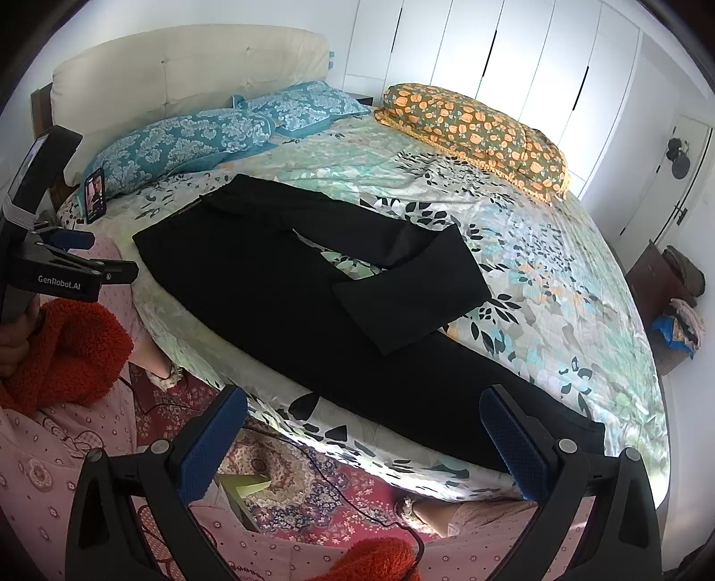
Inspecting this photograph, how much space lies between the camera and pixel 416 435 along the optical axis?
11.98 inches

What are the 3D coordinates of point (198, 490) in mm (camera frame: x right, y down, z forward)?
(-52, 58, 61)

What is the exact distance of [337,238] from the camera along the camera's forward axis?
531 mm

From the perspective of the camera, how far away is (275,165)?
0.740m

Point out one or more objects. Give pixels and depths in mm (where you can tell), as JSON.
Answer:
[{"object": "pants", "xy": [277, 286], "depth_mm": 411}, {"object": "blue pillow", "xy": [179, 143], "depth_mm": 613}, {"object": "phone", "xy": [95, 195]}, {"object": "patterned rug", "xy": [295, 483], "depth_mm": 602}, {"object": "orange flower pillow", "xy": [478, 130], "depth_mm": 942}]

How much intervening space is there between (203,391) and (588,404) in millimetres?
973

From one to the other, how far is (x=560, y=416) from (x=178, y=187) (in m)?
1.020

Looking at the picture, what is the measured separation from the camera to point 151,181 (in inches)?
23.41

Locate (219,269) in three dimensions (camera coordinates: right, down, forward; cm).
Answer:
(-24.0, -6.4, 41.2)

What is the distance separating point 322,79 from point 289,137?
3.322ft

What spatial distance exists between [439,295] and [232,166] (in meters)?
0.727

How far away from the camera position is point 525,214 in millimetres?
825

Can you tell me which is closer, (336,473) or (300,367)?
(300,367)

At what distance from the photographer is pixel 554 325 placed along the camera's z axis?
486 mm

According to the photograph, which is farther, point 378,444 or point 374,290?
point 374,290

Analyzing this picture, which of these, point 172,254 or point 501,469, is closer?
point 501,469

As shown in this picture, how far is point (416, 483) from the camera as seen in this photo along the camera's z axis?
14.30 inches

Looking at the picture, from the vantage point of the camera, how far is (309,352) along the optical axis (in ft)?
1.149
